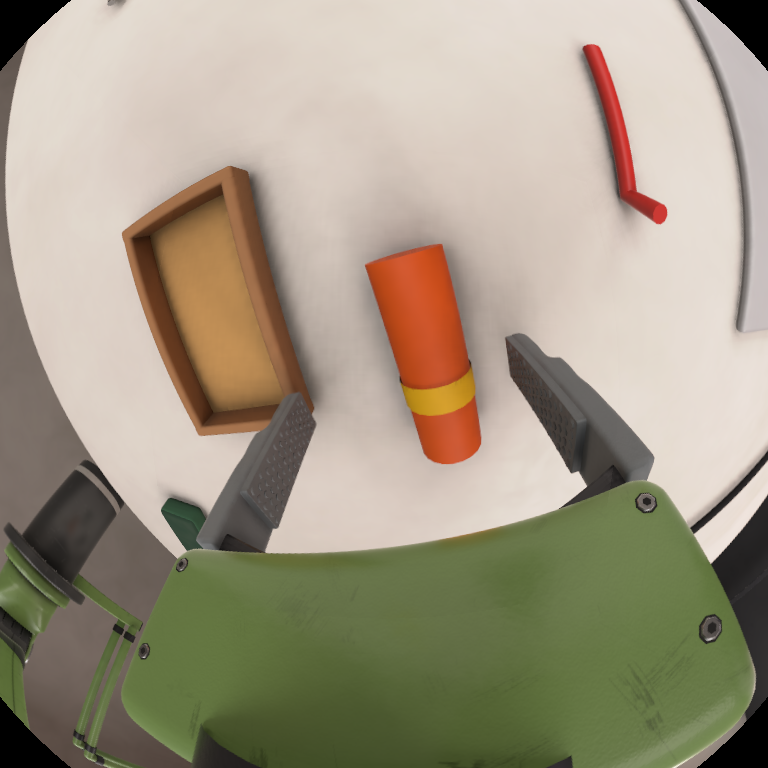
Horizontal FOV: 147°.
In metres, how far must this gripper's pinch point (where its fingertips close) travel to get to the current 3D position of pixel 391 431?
0.06

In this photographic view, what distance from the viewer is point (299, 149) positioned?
4.54 inches

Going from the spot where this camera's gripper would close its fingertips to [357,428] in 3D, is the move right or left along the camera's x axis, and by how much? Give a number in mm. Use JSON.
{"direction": "left", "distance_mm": 27}

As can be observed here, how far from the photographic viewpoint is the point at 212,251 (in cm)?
13.9

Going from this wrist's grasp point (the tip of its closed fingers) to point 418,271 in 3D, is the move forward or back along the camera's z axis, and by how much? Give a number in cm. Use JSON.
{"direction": "back", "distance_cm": 3.4}

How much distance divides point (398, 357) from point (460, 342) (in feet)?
0.10

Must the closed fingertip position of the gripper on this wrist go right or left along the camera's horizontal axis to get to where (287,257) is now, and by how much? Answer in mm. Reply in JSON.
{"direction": "left", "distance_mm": 61}

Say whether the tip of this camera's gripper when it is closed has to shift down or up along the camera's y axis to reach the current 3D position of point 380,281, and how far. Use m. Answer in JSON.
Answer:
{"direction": "up", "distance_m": 0.042}

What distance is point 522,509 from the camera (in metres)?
0.23

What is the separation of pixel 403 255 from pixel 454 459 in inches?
4.22

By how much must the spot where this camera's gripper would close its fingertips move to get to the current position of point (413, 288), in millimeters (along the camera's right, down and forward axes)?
(2, -38, -31)

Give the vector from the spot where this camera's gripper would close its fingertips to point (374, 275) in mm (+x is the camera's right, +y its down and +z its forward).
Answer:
(-14, -46, -26)

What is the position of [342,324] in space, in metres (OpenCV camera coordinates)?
(-0.023, -0.033, 0.161)

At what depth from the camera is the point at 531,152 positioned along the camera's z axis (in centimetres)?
10.8

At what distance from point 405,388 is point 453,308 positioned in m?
0.04

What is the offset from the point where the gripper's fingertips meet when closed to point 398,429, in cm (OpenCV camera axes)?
(-0.1, 3.0, 4.7)

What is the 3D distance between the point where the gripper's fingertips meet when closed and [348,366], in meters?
0.04

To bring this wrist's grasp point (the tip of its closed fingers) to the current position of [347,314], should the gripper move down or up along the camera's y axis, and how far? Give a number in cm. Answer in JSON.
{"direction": "up", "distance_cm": 3.8}

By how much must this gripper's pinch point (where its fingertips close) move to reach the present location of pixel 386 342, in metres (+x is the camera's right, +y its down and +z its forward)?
(-0.009, -0.023, 0.019)

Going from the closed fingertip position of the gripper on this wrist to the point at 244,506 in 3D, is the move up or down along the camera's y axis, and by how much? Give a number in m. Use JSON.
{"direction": "down", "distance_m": 0.043}
